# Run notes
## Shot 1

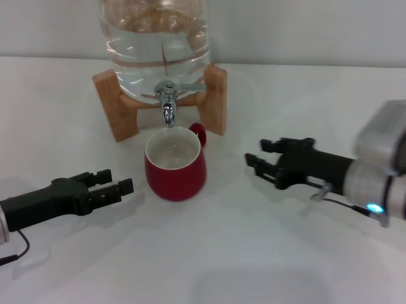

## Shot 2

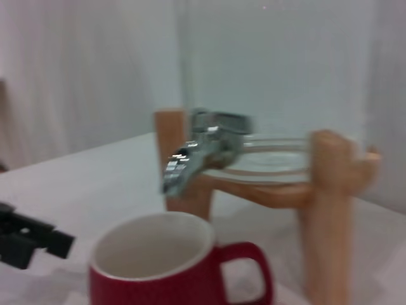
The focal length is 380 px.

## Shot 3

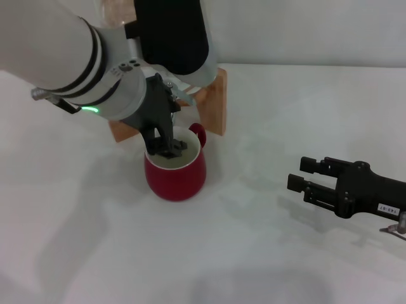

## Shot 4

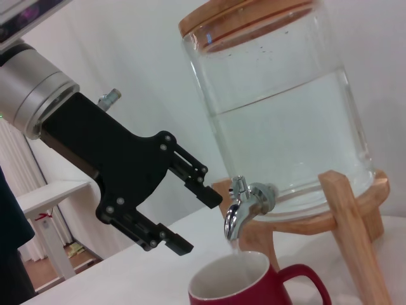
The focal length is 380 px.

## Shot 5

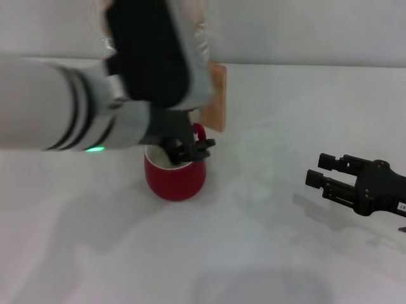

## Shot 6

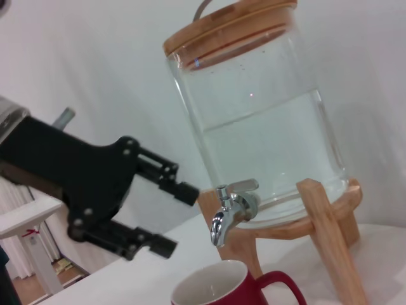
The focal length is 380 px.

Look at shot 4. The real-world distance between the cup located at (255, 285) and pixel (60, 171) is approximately 244 cm.
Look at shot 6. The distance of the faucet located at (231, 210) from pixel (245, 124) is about 9 cm.
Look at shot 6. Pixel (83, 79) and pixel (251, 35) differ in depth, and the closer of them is pixel (251, 35).
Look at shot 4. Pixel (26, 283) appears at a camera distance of 114 cm.
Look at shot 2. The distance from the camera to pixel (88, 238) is 47 cm.
